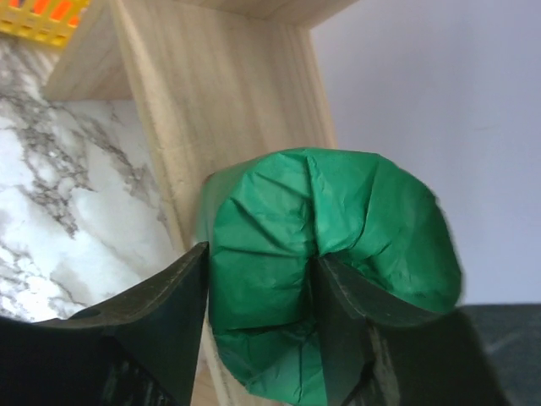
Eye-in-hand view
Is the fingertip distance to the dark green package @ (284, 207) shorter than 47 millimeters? Yes
